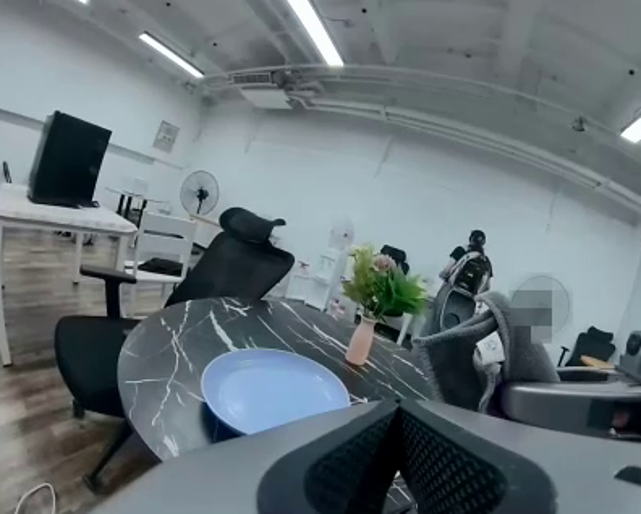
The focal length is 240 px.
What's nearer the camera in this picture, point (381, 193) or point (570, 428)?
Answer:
point (570, 428)
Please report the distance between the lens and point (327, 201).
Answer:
3647 millimetres
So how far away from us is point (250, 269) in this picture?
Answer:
1107 millimetres
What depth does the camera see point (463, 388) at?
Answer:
133 millimetres
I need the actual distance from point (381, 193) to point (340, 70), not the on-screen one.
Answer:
1890 millimetres
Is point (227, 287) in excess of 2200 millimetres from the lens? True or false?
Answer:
false
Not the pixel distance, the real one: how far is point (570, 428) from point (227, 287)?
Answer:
1139 millimetres
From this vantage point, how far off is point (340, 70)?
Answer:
3103 millimetres
